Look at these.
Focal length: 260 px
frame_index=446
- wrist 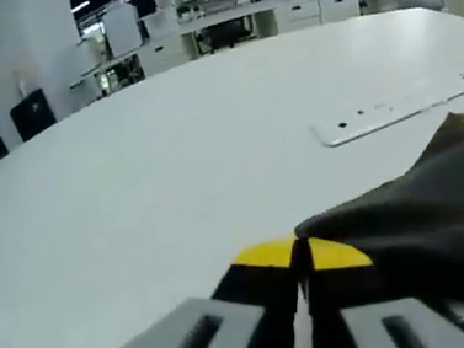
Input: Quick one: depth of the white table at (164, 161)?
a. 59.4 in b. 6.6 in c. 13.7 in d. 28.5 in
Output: c
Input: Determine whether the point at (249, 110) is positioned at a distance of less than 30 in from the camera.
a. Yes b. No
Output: a
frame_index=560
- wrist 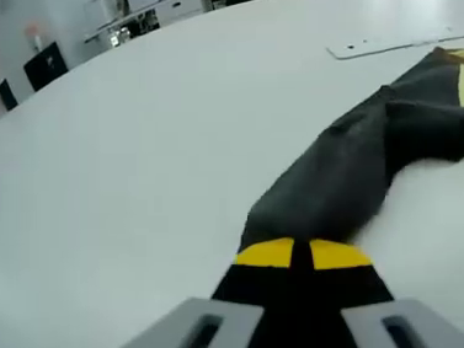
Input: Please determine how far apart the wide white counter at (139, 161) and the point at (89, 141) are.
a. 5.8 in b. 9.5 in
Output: a
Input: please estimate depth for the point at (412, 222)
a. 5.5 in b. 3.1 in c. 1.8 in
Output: a
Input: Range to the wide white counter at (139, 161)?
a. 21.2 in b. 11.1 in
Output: b
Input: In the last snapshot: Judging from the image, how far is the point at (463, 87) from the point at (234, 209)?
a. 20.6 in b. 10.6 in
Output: b
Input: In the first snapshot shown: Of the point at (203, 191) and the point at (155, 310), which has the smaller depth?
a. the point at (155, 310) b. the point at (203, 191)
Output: a
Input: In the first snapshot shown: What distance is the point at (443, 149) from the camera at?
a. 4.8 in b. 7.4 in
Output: b
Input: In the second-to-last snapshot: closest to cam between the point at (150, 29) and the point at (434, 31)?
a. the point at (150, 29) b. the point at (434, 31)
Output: b
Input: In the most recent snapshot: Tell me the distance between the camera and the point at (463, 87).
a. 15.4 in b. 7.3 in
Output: b
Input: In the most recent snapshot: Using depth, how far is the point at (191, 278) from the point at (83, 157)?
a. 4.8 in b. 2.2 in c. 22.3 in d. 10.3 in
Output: d
